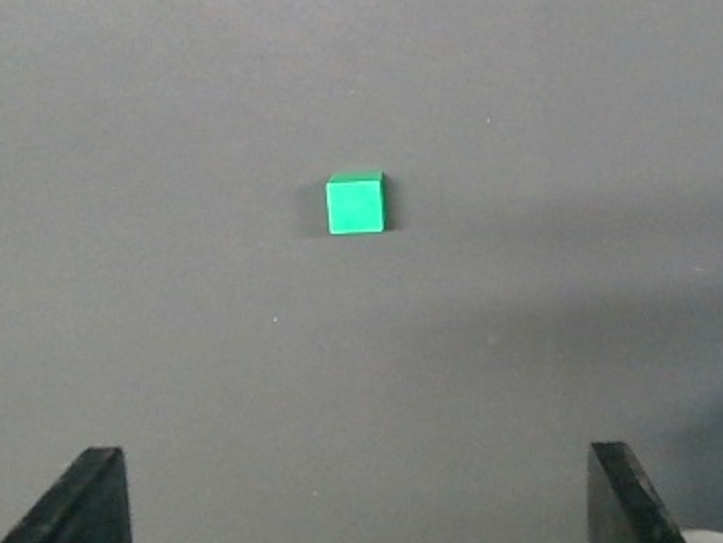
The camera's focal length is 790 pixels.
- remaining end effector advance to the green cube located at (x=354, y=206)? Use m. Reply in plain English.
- The green cube located at (x=354, y=206) lies ahead of the gripper tips, along the gripper axis, by 0.371 m.
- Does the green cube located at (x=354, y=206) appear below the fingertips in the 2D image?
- No.
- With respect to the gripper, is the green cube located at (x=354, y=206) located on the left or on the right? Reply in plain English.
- To reach the green cube located at (x=354, y=206), the hand has to go left.
